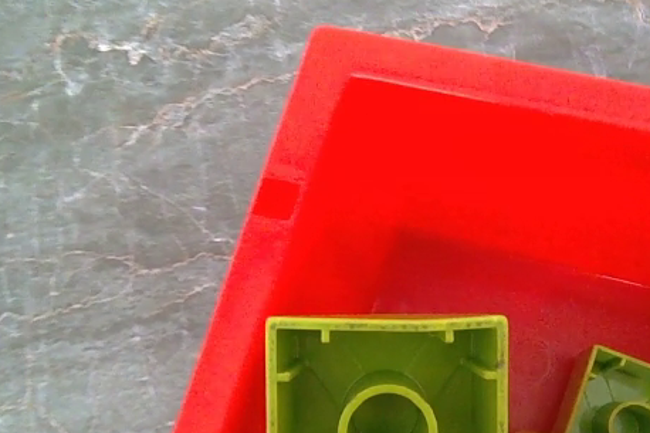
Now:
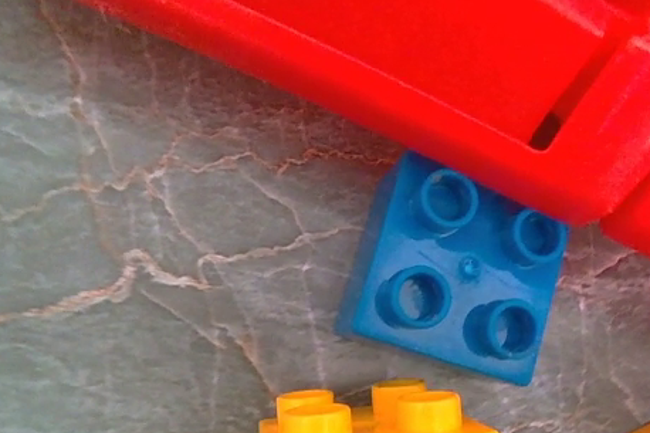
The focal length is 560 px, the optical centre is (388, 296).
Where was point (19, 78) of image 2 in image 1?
out of view
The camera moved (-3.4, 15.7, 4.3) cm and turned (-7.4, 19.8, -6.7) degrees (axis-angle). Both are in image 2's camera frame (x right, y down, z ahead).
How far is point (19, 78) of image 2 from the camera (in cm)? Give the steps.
Match in image 1: out of view, so can't triangulate
Depth by eye ≈ 9.3 cm
